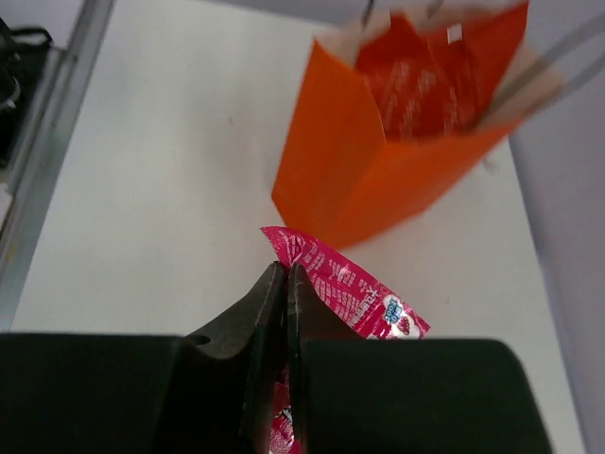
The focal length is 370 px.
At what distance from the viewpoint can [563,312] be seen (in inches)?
21.10

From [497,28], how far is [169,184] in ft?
1.342

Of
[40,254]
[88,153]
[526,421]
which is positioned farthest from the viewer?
[88,153]

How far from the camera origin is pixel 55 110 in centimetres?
50.4

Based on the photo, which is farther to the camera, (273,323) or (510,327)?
(510,327)

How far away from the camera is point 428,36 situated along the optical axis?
1.067ft

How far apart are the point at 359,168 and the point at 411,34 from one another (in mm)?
121

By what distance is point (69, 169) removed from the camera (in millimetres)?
471

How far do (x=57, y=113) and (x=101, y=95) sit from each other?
0.208ft

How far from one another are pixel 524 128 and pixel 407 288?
380 mm

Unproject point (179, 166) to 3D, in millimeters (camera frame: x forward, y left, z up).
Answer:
(503, 168, 90)

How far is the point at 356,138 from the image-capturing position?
30.3 cm

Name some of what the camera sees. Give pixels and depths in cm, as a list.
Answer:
- pink snack packet (354, 288): 15.8 cm
- paper bag (397, 161): 31.2 cm
- chip bag (421, 85): 32.3 cm

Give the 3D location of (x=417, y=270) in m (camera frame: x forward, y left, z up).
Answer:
(0.515, -0.160, -0.052)

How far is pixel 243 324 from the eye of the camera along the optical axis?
86mm

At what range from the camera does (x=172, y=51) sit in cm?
57.5

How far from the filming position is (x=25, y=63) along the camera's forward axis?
0.516 m

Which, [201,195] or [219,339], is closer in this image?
[219,339]
